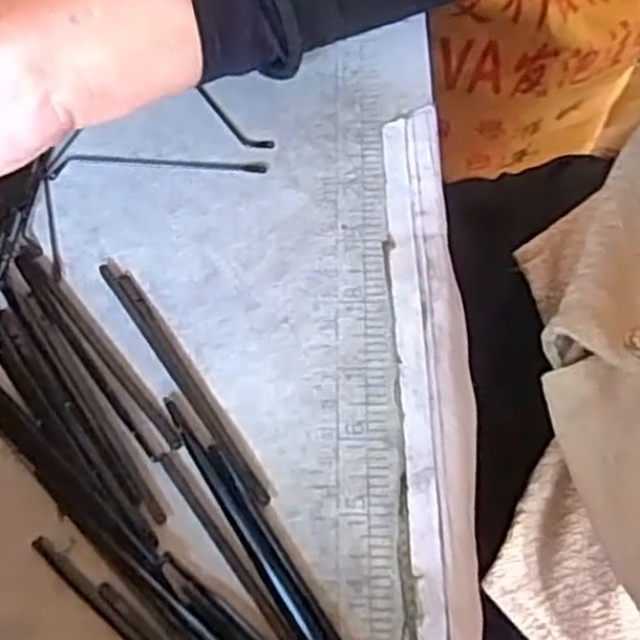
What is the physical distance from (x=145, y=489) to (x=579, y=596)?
0.194 meters

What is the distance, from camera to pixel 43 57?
9.80 inches

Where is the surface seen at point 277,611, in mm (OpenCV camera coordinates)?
(-14, 92, 261)

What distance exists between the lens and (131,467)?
10.87 inches

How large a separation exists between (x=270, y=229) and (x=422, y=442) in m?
0.099

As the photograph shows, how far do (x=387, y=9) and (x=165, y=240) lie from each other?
0.131 metres

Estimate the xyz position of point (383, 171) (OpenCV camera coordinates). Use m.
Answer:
(0.025, -0.058, 0.318)

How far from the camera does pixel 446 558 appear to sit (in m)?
0.262

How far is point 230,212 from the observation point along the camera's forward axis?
1.026 feet

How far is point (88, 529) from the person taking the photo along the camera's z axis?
0.882 ft

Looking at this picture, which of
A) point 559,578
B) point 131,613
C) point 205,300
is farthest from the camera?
point 559,578

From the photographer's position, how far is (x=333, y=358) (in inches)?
11.47

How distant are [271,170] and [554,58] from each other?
41.0 centimetres

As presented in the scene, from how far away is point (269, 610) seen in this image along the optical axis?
0.855 feet

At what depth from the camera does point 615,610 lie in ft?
1.133

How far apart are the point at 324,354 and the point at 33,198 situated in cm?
13.2

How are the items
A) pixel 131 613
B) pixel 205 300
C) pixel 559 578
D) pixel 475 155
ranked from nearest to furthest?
pixel 131 613 < pixel 205 300 < pixel 559 578 < pixel 475 155

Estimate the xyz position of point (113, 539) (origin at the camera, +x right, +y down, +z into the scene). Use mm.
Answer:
(-68, 73, 267)

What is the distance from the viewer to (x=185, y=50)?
0.277 metres

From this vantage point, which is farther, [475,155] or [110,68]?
[475,155]

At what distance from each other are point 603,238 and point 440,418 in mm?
85

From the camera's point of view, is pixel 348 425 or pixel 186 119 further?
pixel 186 119

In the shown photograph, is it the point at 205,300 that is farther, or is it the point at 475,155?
the point at 475,155
